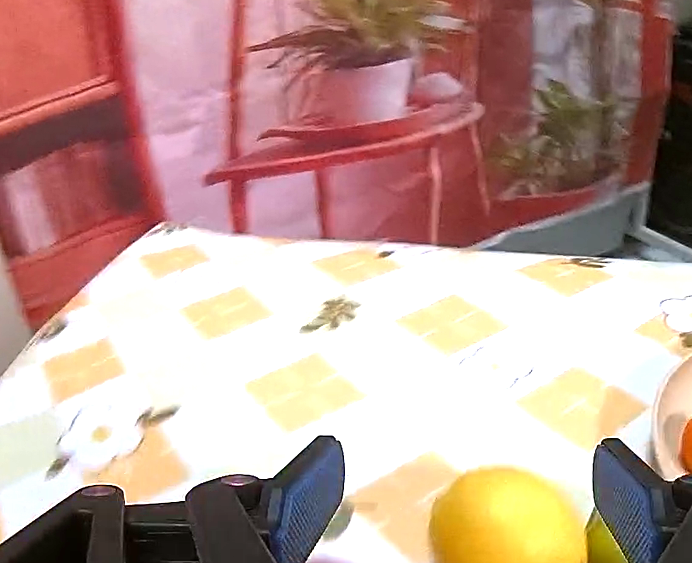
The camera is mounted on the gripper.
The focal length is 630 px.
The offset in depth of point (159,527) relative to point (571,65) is -94cm.
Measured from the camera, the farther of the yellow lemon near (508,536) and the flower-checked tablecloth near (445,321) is the flower-checked tablecloth.
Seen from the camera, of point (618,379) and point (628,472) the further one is point (618,379).
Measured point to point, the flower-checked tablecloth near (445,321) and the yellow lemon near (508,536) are 22cm apart.
